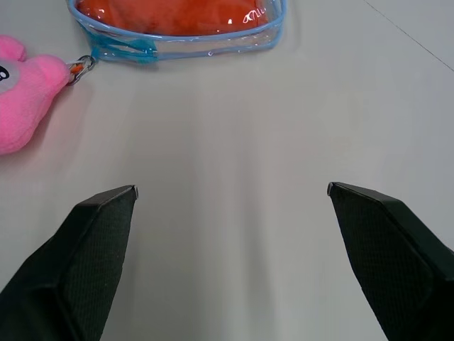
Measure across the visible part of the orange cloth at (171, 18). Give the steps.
Physical span ≈ 15.2 cm
Edges: (92, 18), (266, 18)
Apparent span = 266 - 92 = 174 px
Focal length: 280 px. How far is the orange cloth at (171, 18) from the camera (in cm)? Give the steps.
Distance from the camera = focal length * physical span / apparent span = 280 * 15.2 / 174 = 24.5 cm
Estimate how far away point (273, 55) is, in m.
0.257
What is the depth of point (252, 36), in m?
0.250
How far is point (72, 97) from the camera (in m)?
0.229
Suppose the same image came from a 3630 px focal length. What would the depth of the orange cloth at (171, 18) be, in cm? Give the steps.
Distance from the camera = focal length * physical span / apparent span = 3630 * 15.2 / 174 = 317.1 cm
